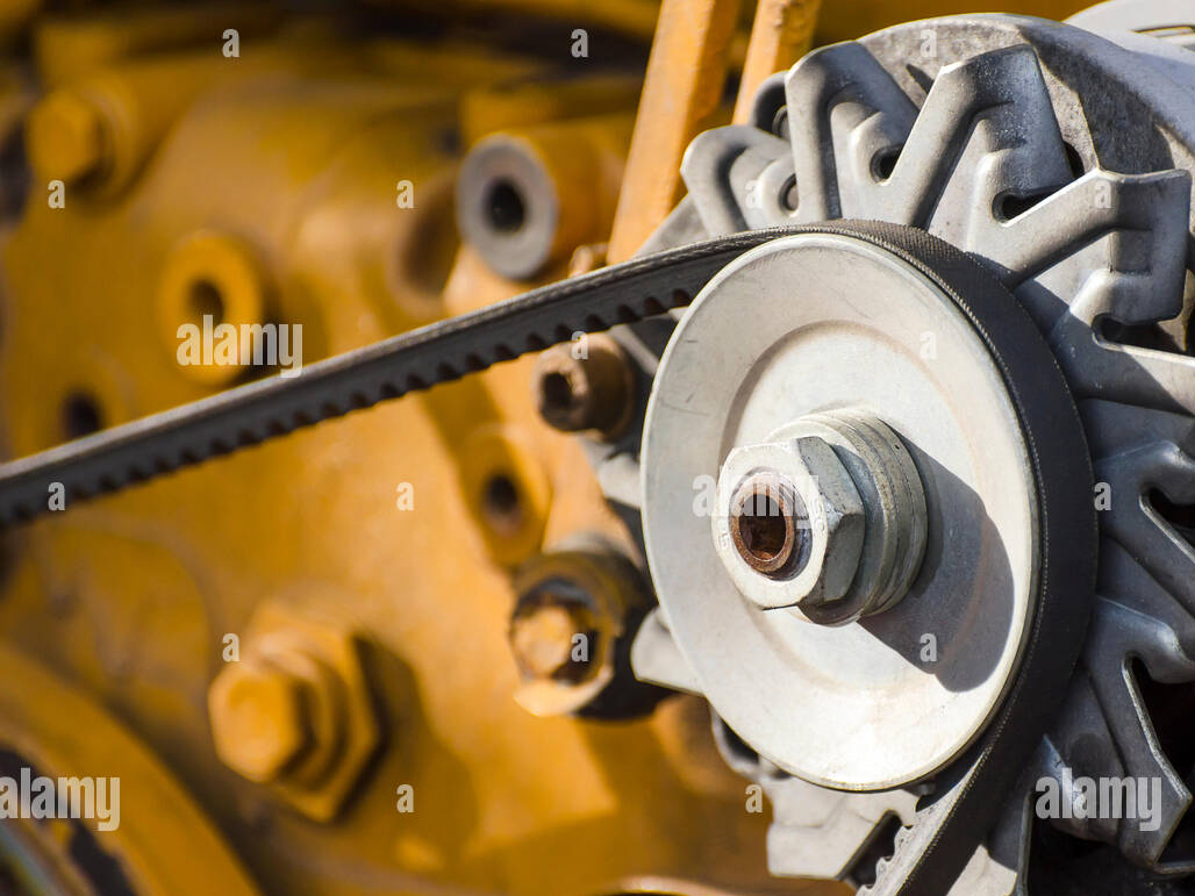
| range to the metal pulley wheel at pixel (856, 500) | 39.8 cm |
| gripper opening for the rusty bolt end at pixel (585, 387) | 1.6 cm |
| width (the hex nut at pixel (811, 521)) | 2.2 cm |
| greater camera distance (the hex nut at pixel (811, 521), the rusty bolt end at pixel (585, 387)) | the rusty bolt end |
